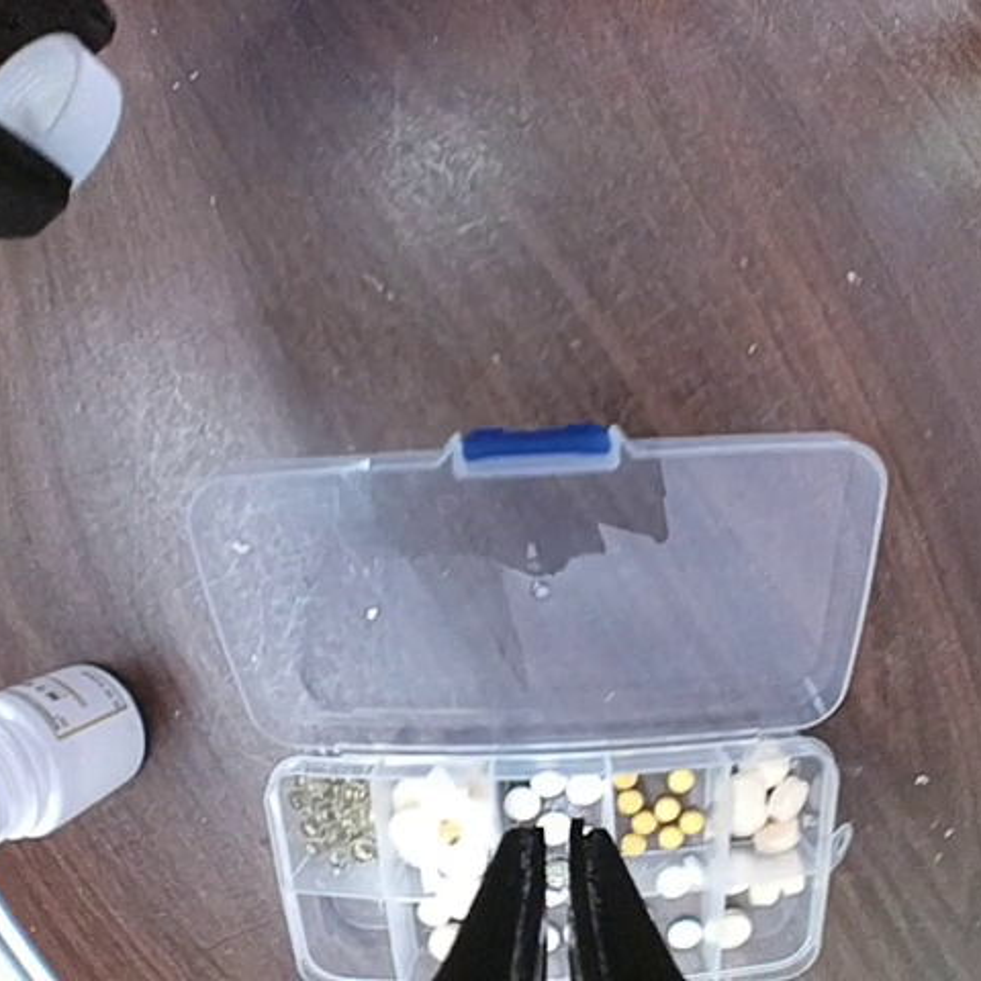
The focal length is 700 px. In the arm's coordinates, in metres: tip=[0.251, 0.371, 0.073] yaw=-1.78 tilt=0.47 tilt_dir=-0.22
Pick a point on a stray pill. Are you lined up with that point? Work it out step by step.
Stray pill: at (520, 802)
Where the gripper would land: (555, 740)
Gap right in the image ≈ -0.008 m
Gap up in the image ≈ -0.016 m
Image right, in the arm's axes = (cos(yaw), sin(yaw)) = (cos(-1.78), sin(-1.78)) = (-0.208, -0.978)
Image up, in the arm's axes = (-sin(yaw), cos(yaw)) = (0.978, -0.208)
Move = gap right · image right + gap up · image up = -0.008 · (-0.208, -0.978) + (-0.016) · (0.978, -0.208) = (-0.014, 0.011) m
Goal = tip + move = (0.251, 0.371) + (-0.014, 0.011) = (0.237, 0.382) m
Length of the move = √((-0.014)² + 0.011²) = 0.018 m
Lined up (within 0.02 m)? 0.018 < 0.02, so yes
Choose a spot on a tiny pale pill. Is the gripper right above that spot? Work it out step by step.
Tiny pale pill: at (787, 798)
Where the gripper would land: (555, 740)
Gap right in the image ≈ 0.055 m
Gap up in the image ≈ -0.018 m
Image right, in the arm's axes = (cos(yaw), sin(yaw)) = (cos(-1.78), sin(-1.78)) = (-0.208, -0.978)
Image up, in the arm's axes = (-sin(yaw), cos(yaw)) = (0.978, -0.208)
Move = gap right · image right + gap up · image up = 0.055 · (-0.208, -0.978) + (-0.018) · (0.978, -0.208) = (-0.029, -0.050) m
Goal = tip + move = (0.251, 0.371) + (-0.029, -0.050) = (0.222, 0.321) m
Length of the move = √((-0.029)² + (-0.050)²) = 0.058 m
Lined up (within 0.02 m)? 0.058 ≥ 0.02, so no
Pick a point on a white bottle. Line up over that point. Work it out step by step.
White bottle: at (41, 746)
Where the gripper would land: (555, 740)
Gap right in the image ≈ -0.109 m
Gap up in the image ≈ 0.001 m
Image right, in the arm's axes = (cos(yaw), sin(yaw)) = (cos(-1.78), sin(-1.78)) = (-0.208, -0.978)
Image up, in the arm's axes = (-sin(yaw), cos(yaw)) = (0.978, -0.208)
Move = gap right · image right + gap up · image up = -0.109 · (-0.208, -0.978) + 0.001 · (0.978, -0.208) = (0.024, 0.106) m
Goal = tip + move = (0.251, 0.371) + (0.024, 0.106) = (0.275, 0.477) m
Length of the move = √(0.024² + 0.106²) = 0.109 m
Already lined up (within 0.02 m)? 0.109 ≥ 0.02, so no
